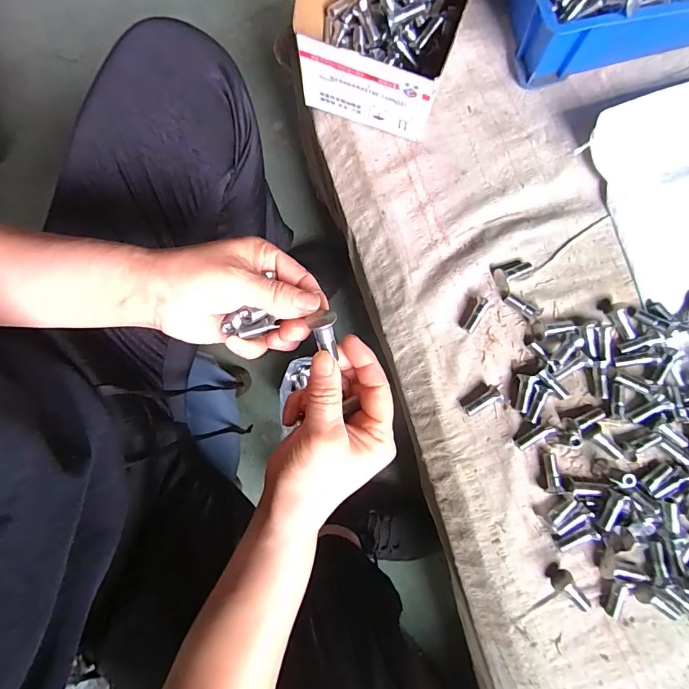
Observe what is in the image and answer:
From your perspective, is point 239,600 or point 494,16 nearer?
point 239,600

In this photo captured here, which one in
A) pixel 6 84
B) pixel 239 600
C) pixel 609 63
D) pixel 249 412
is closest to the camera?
pixel 239 600

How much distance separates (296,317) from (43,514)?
0.171 meters

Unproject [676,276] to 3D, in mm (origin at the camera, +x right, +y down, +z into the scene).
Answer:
(331, -68, 393)

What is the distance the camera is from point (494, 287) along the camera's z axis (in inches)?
15.46

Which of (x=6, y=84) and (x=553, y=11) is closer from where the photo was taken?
(x=553, y=11)

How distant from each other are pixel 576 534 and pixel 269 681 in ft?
0.926

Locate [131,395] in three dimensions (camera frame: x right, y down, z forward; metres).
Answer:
(-0.190, 0.046, 0.351)

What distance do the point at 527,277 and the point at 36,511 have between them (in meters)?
0.418

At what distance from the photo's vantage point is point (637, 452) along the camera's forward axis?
1.176 feet

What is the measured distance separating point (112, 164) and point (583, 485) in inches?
20.16

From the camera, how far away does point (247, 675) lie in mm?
231

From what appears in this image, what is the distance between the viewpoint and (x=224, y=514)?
1.280ft

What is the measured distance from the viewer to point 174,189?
1.183ft

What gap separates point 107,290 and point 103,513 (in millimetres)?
159

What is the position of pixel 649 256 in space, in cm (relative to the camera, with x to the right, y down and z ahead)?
(30.7, -8.9, 39.6)

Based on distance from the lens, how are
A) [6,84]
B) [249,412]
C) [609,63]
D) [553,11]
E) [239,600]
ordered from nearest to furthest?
[239,600]
[553,11]
[609,63]
[249,412]
[6,84]

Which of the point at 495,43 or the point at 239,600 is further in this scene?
the point at 495,43

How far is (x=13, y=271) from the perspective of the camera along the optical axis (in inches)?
9.38

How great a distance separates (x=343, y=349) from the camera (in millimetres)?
261

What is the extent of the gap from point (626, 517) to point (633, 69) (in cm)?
45.4

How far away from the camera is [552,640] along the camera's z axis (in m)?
0.352

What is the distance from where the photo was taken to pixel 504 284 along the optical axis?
39.0 cm
